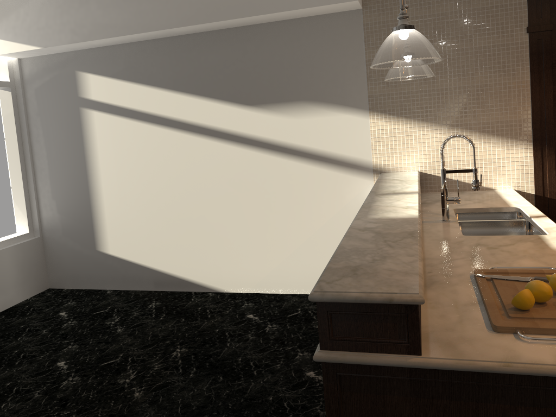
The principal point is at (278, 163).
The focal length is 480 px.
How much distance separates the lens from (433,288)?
1848 millimetres

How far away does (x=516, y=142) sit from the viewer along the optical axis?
3804 mm

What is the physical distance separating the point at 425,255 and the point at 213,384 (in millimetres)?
1626

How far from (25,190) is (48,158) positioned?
0.43 m

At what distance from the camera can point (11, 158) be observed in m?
5.09

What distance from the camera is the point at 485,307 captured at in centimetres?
162

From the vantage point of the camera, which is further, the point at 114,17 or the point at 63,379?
the point at 114,17

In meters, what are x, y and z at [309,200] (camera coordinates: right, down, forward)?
(0.28, 0.33, 4.33)

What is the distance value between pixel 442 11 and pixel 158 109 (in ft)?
8.88

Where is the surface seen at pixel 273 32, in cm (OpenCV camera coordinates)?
(-4, -116, 426)

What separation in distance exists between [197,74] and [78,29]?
1.17 metres

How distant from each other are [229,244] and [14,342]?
1935mm

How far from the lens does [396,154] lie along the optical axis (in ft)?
13.4

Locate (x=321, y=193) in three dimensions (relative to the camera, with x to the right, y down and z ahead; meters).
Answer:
(0.39, 0.27, 4.29)

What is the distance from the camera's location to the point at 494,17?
12.3 feet

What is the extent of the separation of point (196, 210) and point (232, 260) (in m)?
0.59

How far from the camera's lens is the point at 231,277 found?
4623 millimetres

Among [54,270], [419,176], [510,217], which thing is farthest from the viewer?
[54,270]

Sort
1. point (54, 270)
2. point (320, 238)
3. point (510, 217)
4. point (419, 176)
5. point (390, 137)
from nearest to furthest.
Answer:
point (510, 217) → point (419, 176) → point (390, 137) → point (320, 238) → point (54, 270)

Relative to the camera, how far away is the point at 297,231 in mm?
4390

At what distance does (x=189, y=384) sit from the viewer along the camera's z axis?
9.92 ft

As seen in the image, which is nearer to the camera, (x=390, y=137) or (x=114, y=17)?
(x=390, y=137)
